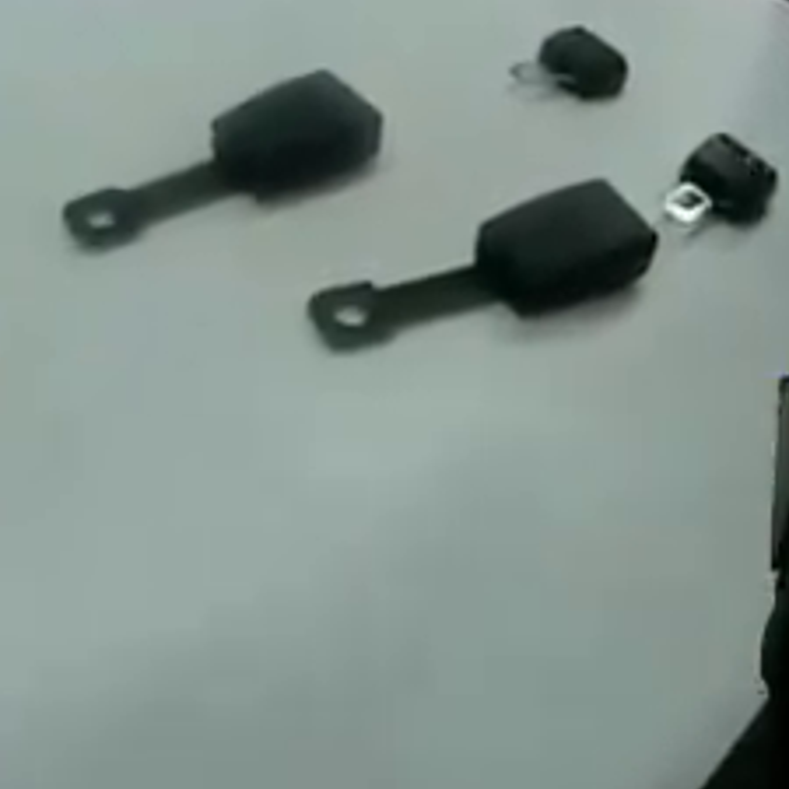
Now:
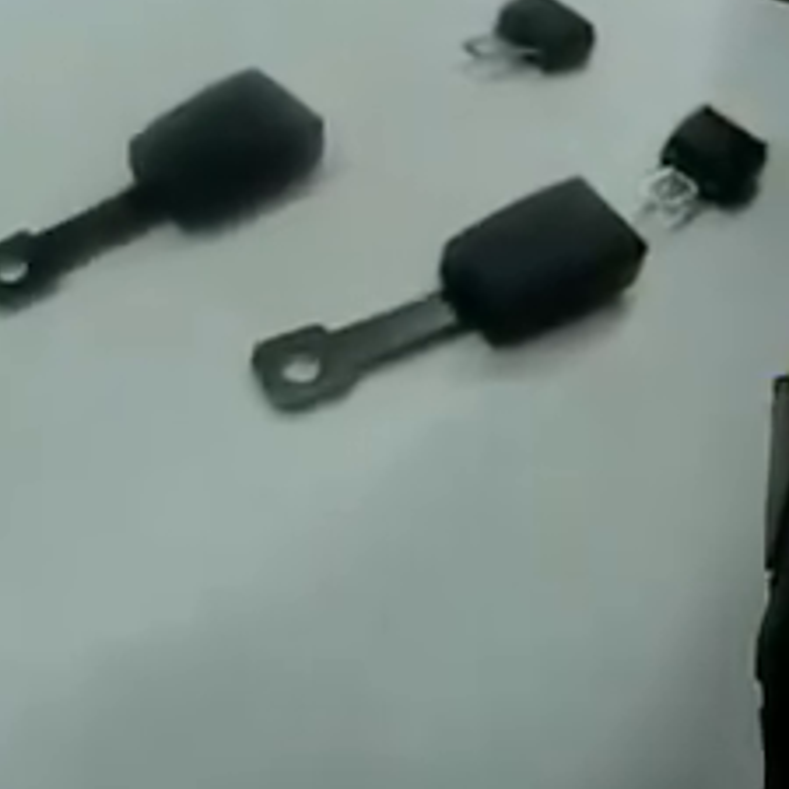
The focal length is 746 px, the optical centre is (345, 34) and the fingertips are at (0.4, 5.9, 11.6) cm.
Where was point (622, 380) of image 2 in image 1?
[637, 354]
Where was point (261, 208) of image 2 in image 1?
[323, 189]
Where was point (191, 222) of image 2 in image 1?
[261, 194]
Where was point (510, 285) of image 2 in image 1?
[539, 267]
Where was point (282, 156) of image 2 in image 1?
[343, 146]
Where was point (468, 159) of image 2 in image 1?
[507, 163]
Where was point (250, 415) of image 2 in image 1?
[303, 351]
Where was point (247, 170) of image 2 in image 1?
[312, 155]
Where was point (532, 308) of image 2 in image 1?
[556, 286]
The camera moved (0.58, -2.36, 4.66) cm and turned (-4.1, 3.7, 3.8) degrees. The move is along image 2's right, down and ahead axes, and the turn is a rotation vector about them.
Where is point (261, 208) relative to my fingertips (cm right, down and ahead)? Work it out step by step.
In image 1: (323, 189)
Lens distortion: small
Without the rotation = (323, 189) rotated by (4.1, -3.7, -3.8) degrees = (284, 137)
Disparity in y = 137 - 208 = -71 px
Pixels from centre = 137 - 34 = 103 px
Depth = (focal length · move down - pixels from centre · move ahead) / disparity = (746 · (-2.36) - 103 · 4.66) / (-71) = (-1760.56 - 479.98) / (-71) = -2240.54 / (-71) = 31.6 cm
Right of the camera ≈ -3.7 cm
Down from the camera ≈ 7.5 cm
Offset = (right, down, depth) - fingertips = (-3.7, 7.5, 31.6) - (0.4, 5.9, 11.6) = (-4.1, 1.6, 20.0) cm
Between the fingers? no
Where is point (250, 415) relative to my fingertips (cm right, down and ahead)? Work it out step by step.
In image 1: (303, 351)
Lens distortion: too large to triangulate
Estimated depth ≈ 22.1 cm
Right of the camera ≈ -3.1 cm
Down from the camera ≈ 12.5 cm
Offset = (right, down, depth) - fingertips = (-3.1, 12.5, 22.1) - (0.4, 5.9, 11.6) = (-3.5, 6.6, 10.5) cm
Between the fingers? no
